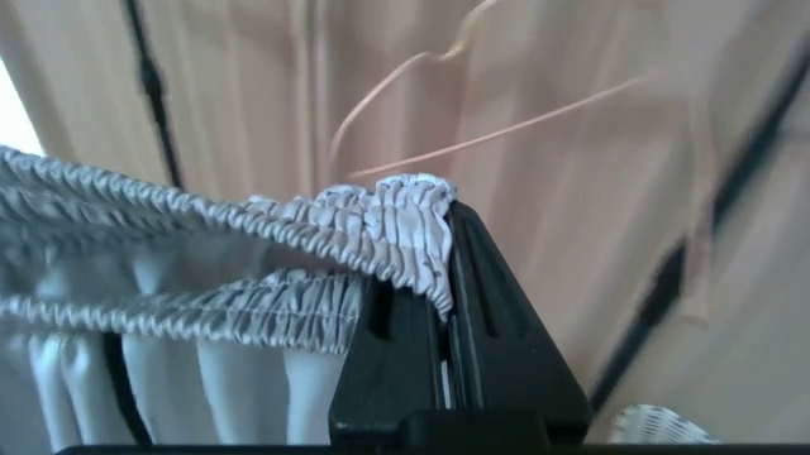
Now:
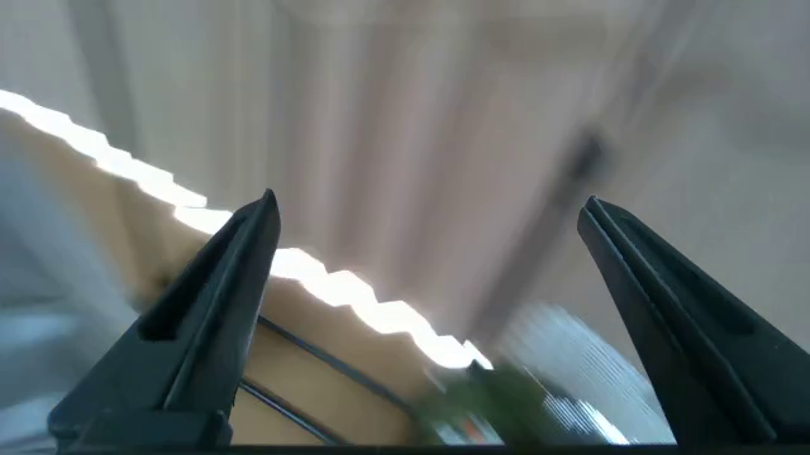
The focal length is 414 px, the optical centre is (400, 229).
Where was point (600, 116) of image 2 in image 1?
[661, 187]
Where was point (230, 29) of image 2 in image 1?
[274, 132]
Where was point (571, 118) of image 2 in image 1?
[628, 190]
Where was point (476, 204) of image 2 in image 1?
[533, 280]
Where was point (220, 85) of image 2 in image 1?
[268, 181]
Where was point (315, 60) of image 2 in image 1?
[356, 153]
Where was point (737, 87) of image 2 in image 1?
out of view
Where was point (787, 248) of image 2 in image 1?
out of view
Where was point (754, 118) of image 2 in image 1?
out of view
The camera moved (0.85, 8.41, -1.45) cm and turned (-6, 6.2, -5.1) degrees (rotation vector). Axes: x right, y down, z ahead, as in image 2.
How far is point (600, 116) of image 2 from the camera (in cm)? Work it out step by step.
Same point in image 1: (661, 187)
Lens distortion: small
With the camera's turn undone = (661, 187) rotated by (6, -6.2, 5.1) degrees = (609, 167)
Shift in y = 167 - 116 = 51 px
Pixels from centre = 167 - 229 = -62 px
Depth = (focal length * move down - pixels from centre * move ahead) / shift = (414 * 8.41 - (-62) * (-1.45)) / 51 = (3481.74 - 89.9) / 51 = 3391.84 / 51 = 66.5 cm
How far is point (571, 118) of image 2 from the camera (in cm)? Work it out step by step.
Same point in image 1: (628, 190)
Lens distortion: small
With the camera's turn undone = (628, 190) rotated by (6, -6.2, 5.1) degrees = (579, 167)
Shift in y = 167 - 118 = 49 px
Pixels from centre = 167 - 229 = -62 px
Depth = (focal length * move down - pixels from centre * move ahead) / shift = (414 * 8.41 - (-62) * (-1.45)) / 49 = (3481.74 - 89.9) / 49 = 3391.84 / 49 = 69.2 cm
